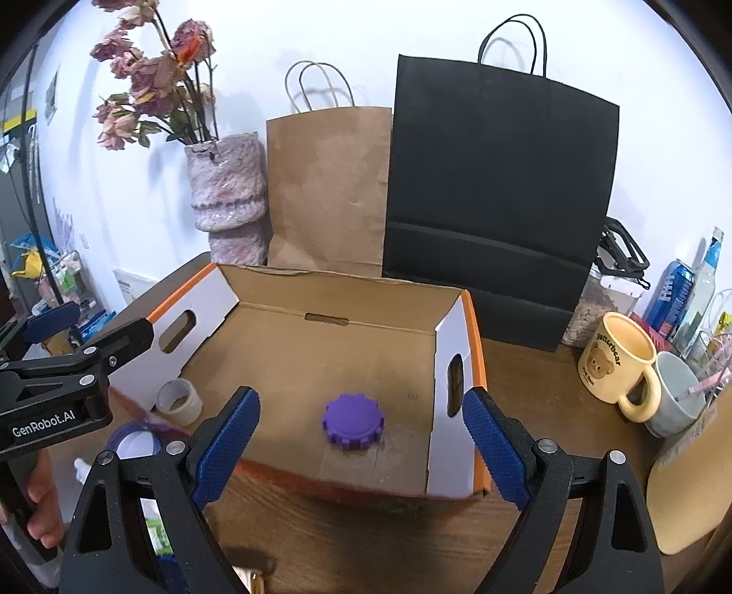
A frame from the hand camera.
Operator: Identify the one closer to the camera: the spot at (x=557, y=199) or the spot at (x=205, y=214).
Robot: The spot at (x=557, y=199).
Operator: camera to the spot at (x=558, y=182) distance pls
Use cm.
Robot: 21.3 cm.
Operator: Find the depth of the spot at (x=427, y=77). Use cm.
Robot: 20.7 cm.
